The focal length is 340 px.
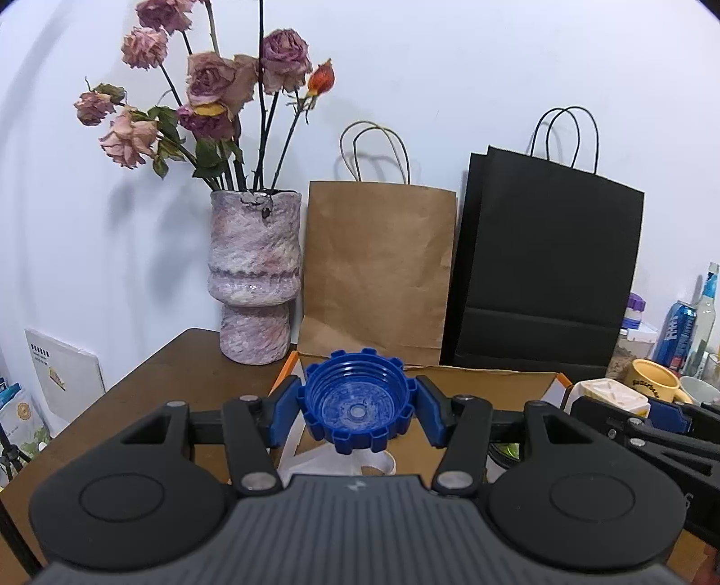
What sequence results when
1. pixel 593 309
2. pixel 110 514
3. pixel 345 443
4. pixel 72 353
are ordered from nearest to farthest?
pixel 110 514, pixel 345 443, pixel 593 309, pixel 72 353

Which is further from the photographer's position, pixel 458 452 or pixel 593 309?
pixel 593 309

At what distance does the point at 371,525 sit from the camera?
0.155 feet

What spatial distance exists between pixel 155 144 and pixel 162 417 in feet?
1.286

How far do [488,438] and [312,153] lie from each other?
0.486 m

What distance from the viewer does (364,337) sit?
1.541 feet

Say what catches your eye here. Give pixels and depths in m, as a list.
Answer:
- blue cap [357,401]: 0.147 m
- desk [180,361]: 0.440 m

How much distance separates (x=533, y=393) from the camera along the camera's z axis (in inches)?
14.72

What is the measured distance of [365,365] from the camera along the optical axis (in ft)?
0.515

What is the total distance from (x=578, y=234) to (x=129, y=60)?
64.1cm

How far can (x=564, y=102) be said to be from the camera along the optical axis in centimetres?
39.8

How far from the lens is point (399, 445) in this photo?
0.335 meters

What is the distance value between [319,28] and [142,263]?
53.8 centimetres

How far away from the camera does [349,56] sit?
0.419 m

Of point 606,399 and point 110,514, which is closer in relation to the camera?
point 110,514

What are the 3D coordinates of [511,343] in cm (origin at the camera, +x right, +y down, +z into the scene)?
(20.2, 5.8, 40.9)

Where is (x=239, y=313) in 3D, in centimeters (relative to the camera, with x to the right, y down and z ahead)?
(-16.2, 1.8, 44.0)

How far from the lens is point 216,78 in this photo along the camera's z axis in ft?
0.840
